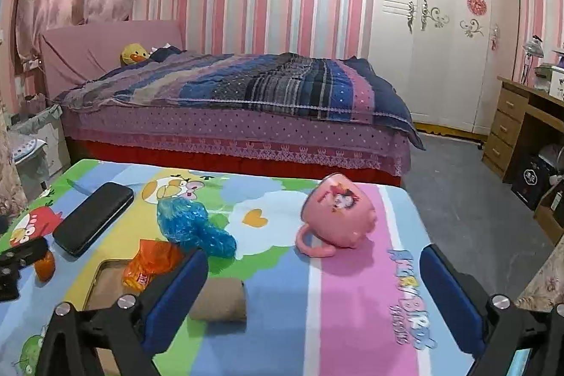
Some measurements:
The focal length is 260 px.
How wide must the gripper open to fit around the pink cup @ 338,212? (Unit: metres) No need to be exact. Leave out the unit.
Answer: 0.10
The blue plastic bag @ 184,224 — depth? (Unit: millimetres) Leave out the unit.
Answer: 257
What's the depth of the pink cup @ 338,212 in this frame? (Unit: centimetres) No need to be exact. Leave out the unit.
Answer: 29
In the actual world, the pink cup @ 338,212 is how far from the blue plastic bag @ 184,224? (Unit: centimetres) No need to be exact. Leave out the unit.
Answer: 17
